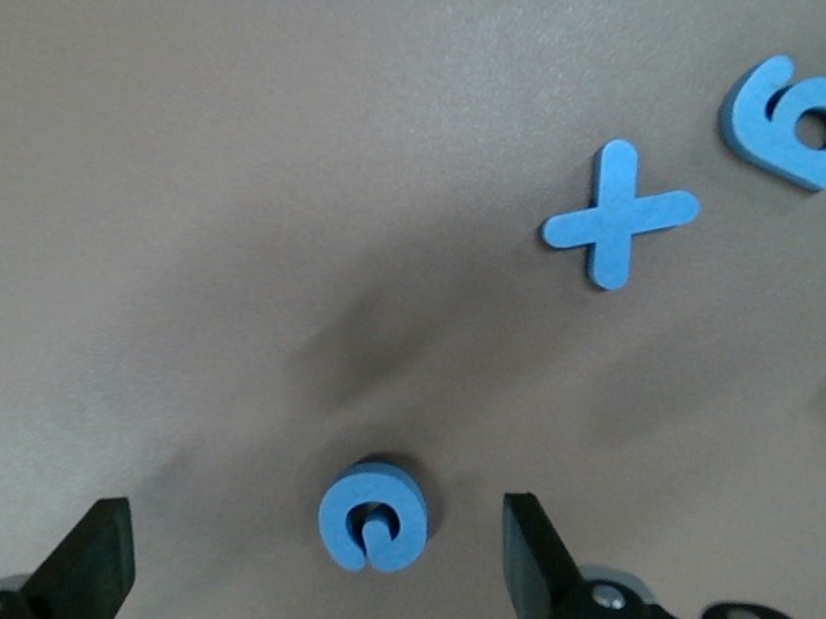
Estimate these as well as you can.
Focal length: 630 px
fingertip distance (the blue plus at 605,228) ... 4.0 inches
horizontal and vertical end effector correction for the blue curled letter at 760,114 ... right by 4.2 inches; up by 3.9 inches
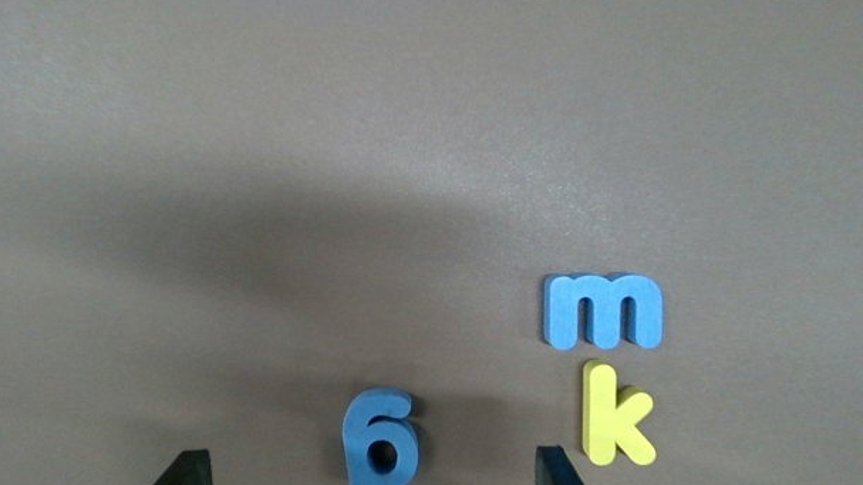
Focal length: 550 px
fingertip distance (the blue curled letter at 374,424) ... 0.5 inches
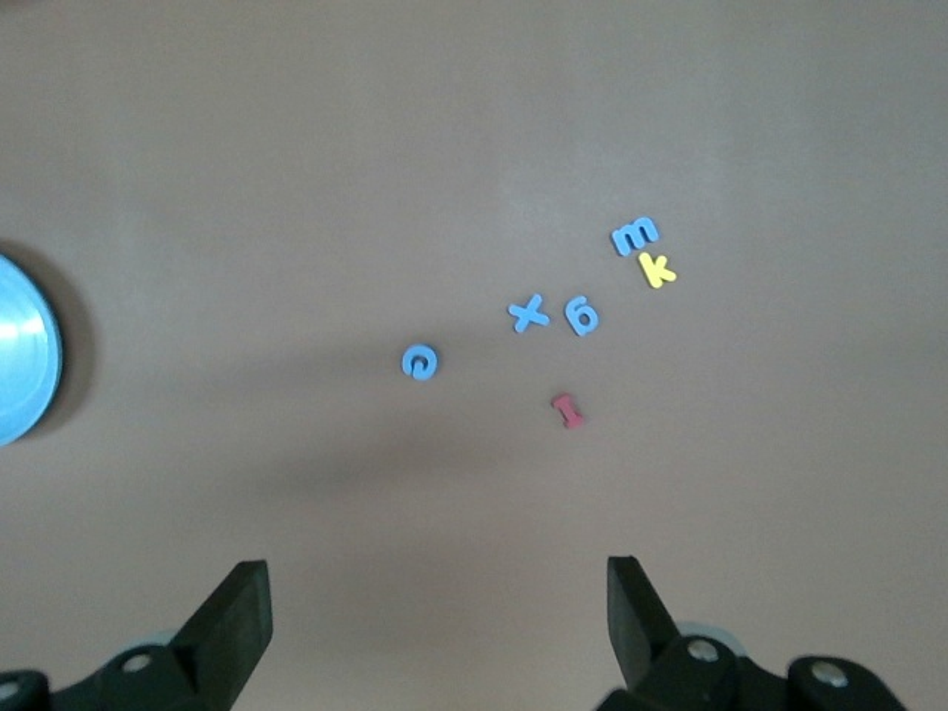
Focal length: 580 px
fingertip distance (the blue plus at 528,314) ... 14.6 inches
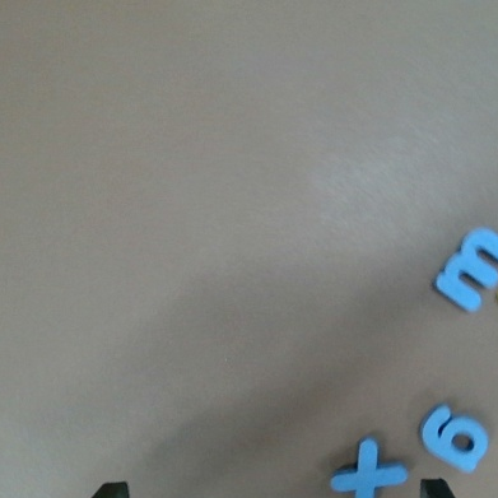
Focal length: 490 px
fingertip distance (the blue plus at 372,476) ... 3.7 inches
